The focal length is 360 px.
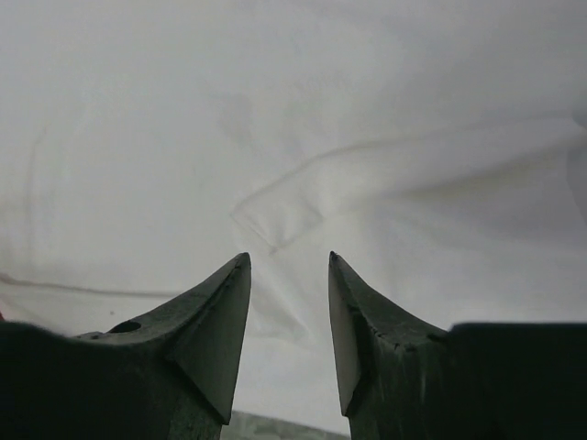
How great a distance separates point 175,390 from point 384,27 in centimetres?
17.9

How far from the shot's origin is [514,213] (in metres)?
0.182

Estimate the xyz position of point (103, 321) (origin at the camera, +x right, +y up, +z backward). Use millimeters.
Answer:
(-199, -104, -359)

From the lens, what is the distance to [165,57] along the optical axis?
229 millimetres

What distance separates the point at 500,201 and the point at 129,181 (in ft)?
0.832

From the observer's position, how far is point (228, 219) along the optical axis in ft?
0.830

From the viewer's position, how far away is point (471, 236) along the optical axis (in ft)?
0.636

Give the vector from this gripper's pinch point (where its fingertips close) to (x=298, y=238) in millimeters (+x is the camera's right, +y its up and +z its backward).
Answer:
(4, 5, -87)

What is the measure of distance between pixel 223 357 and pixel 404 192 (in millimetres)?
138

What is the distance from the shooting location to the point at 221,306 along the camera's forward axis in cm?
9.8

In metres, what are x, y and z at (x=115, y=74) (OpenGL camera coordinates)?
(-0.130, 0.100, -0.249)

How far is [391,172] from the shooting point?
199 millimetres

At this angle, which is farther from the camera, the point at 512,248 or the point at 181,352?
the point at 512,248

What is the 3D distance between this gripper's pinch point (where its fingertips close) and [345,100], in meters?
0.099

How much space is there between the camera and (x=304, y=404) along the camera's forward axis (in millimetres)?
290

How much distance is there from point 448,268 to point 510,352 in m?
0.186

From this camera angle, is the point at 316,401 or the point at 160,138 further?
the point at 316,401

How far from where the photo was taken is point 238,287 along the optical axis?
12.3 centimetres

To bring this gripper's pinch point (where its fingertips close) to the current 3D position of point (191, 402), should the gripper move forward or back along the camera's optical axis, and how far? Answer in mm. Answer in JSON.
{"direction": "back", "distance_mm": 75}

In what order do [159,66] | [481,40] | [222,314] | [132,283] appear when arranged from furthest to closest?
[132,283], [159,66], [481,40], [222,314]

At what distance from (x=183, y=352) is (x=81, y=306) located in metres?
0.365

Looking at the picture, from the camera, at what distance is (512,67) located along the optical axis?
162mm

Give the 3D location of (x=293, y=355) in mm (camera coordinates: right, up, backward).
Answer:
(-5, -105, -275)

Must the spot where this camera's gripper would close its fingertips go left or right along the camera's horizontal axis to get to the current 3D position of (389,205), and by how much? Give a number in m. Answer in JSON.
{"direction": "right", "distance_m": 0.056}

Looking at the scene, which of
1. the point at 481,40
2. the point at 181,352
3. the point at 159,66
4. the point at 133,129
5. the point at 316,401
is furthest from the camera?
the point at 316,401

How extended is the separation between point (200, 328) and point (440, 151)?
0.154m
